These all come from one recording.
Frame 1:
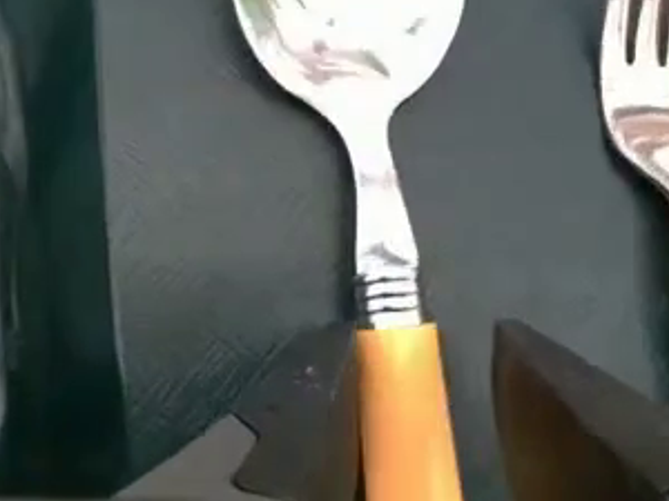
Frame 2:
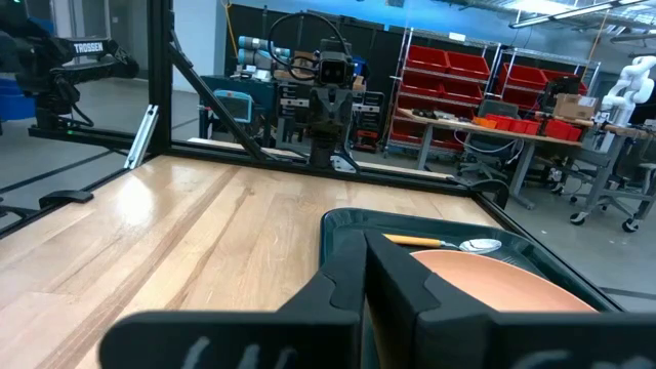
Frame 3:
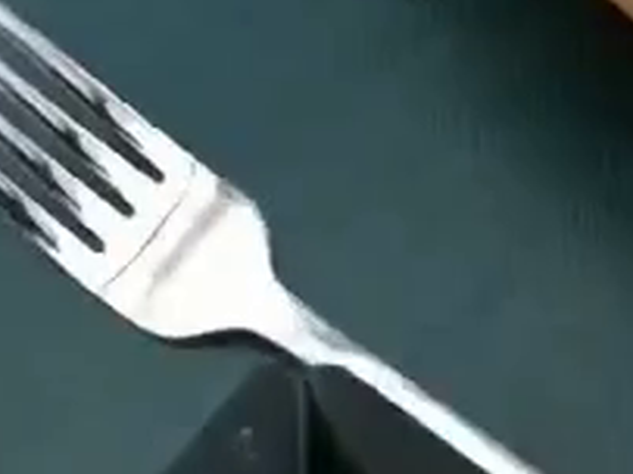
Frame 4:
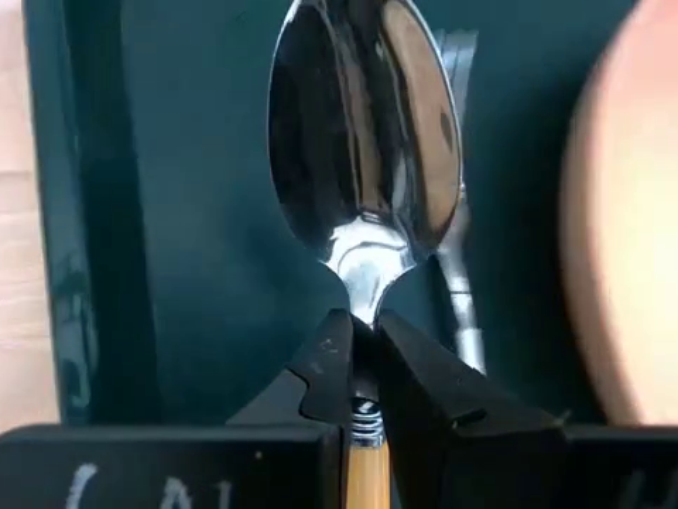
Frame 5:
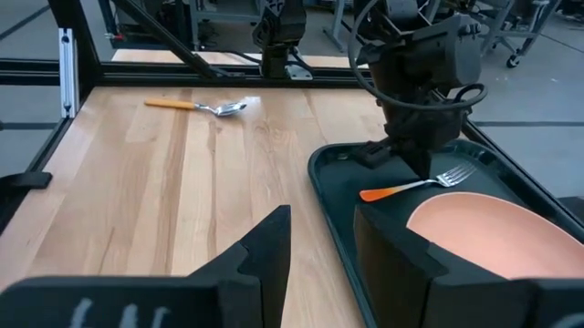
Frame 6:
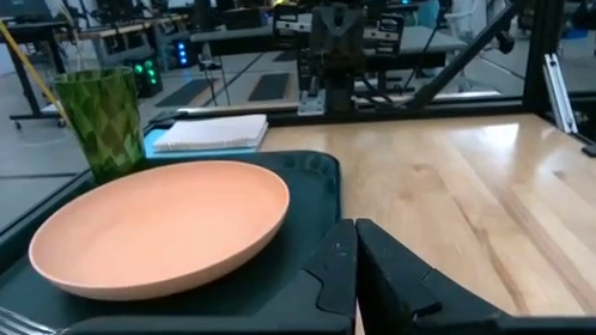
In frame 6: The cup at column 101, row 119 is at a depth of 19 inches.
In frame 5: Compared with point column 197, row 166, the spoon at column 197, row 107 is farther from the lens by 4 inches.
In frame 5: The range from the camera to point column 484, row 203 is 16 inches.
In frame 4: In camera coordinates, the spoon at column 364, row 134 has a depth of 4 inches.
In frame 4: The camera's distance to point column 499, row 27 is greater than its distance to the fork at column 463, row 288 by 1 inch.
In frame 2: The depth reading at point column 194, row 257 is 15 inches.
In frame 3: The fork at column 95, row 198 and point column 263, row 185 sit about 1 inch from each other.
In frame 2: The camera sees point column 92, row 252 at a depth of 14 inches.
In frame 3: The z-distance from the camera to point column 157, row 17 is 7 inches.
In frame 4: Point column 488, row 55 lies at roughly 7 inches from the camera.
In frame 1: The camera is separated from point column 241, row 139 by 5 inches.
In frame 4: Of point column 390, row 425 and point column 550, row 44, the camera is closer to point column 390, row 425.
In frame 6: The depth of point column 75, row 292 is 12 inches.
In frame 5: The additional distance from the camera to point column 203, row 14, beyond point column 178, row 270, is 88 inches.
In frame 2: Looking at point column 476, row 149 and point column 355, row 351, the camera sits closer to point column 355, row 351.
